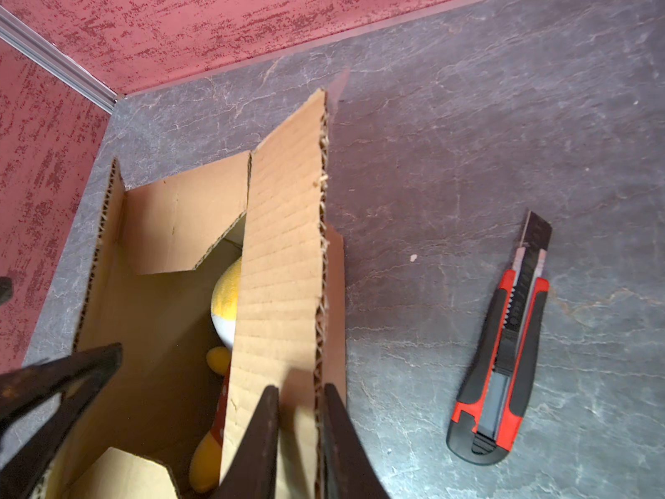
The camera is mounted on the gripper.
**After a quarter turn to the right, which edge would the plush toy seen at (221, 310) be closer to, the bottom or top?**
Top

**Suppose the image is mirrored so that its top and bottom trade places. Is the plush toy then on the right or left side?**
Left

